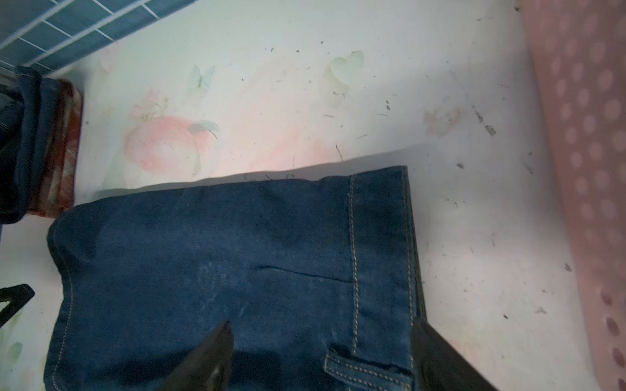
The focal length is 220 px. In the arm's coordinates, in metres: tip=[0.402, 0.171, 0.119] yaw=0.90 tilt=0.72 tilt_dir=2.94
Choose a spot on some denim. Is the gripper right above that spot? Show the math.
Denim: at (292, 257)
Where the gripper would land: (355, 291)
Error right in the picture ≈ -0.051 m
Error up in the picture ≈ 0.023 m
Picture right, in the arm's axes = (cos(yaw), sin(yaw)) = (cos(0.90), sin(0.90)) = (0.622, 0.783)
Picture up, in the arm's axes = (-sin(yaw), cos(yaw)) = (-0.783, 0.622)
Move = error right * picture right + error up * picture up = -0.051 * (0.622, 0.783) + 0.023 * (-0.783, 0.622) = (-0.050, -0.026) m
Target = tip + move = (0.402, 0.171) + (-0.050, -0.026) = (0.352, 0.145) m
Distance to move = sqrt((-0.050)^2 + (-0.026)^2) = 0.056 m
Lined up (within 0.02 m)? 0.056 >= 0.02, so no
